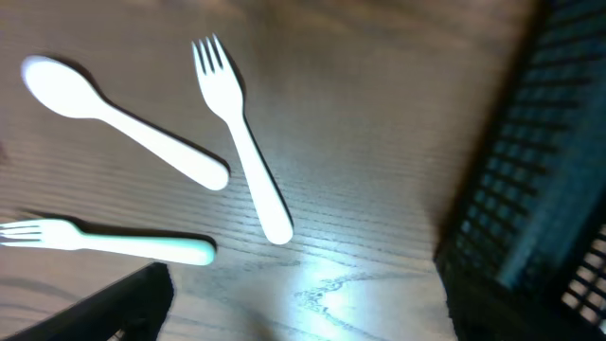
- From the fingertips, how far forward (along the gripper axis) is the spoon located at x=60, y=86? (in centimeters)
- 15.0 cm
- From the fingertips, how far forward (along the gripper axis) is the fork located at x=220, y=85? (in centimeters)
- 15.1 cm
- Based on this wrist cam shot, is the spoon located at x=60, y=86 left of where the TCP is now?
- yep
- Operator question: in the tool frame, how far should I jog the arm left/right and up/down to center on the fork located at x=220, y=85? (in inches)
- 2.4 in left, 1.2 in up
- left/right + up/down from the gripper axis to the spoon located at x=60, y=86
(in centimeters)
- 17.4 cm left, 3.1 cm up
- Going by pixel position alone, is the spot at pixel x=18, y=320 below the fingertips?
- yep
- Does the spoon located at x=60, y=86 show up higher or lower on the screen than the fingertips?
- higher
